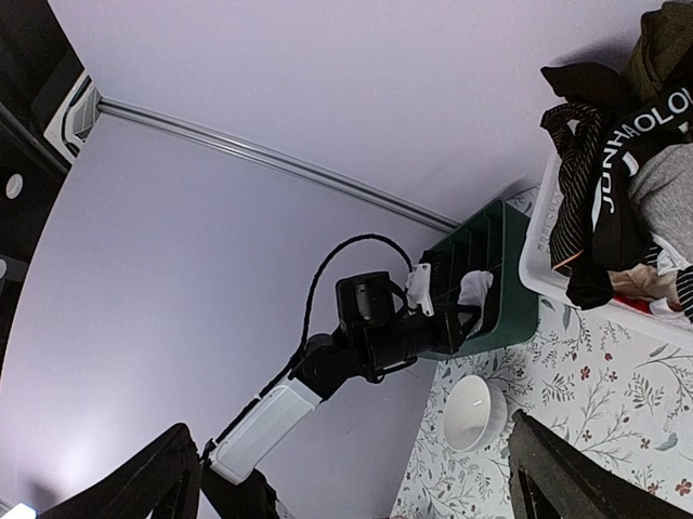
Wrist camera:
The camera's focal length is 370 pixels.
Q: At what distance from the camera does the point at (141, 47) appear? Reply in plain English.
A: It's 20.0 in away.
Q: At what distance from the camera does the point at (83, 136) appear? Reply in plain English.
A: About 81.2 in.
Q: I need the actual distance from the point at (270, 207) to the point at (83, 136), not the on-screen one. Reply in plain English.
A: My estimate is 88.7 in.
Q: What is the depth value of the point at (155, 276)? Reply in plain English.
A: Approximately 27.5 in.
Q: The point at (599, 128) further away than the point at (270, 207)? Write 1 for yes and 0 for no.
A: 0
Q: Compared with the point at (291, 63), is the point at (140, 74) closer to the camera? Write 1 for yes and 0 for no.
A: 0
